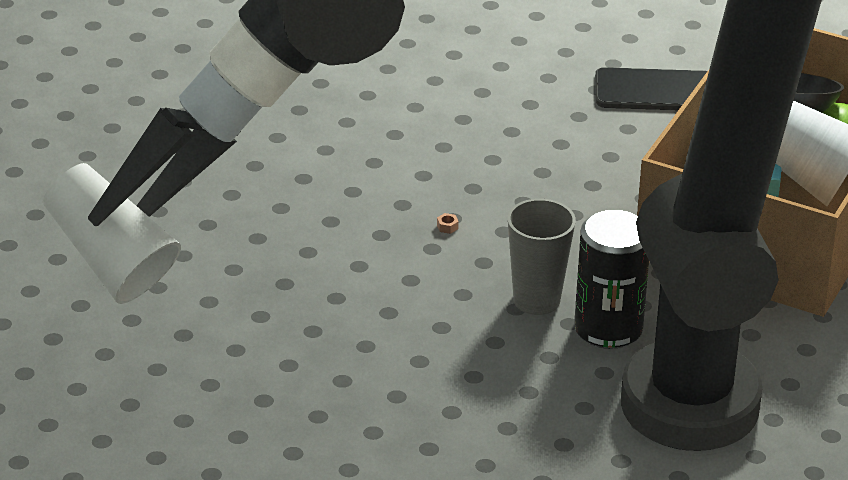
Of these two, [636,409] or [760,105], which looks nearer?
[760,105]

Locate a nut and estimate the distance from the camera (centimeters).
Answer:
(447,223), 274.9 centimeters

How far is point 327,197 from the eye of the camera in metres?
2.797

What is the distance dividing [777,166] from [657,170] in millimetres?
135

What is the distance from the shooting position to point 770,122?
2.319 meters

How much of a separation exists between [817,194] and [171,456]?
69.6 centimetres

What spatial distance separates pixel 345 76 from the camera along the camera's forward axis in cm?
297.1

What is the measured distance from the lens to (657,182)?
8.732ft

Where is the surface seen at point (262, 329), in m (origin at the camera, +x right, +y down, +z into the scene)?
(-0.155, 0.086, 2.627)

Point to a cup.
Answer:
(814, 151)

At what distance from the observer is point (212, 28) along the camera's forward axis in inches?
119.72

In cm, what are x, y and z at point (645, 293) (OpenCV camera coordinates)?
(21.0, 5.1, 259.7)

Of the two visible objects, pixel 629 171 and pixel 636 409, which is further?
pixel 629 171

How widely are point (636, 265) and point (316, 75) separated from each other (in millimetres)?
559

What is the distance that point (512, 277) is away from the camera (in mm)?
2646

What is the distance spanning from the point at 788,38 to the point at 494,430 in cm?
48.5

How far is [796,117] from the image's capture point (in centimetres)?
269.2

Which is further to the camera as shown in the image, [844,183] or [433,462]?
[844,183]

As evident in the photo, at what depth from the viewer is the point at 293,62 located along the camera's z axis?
2.195 m
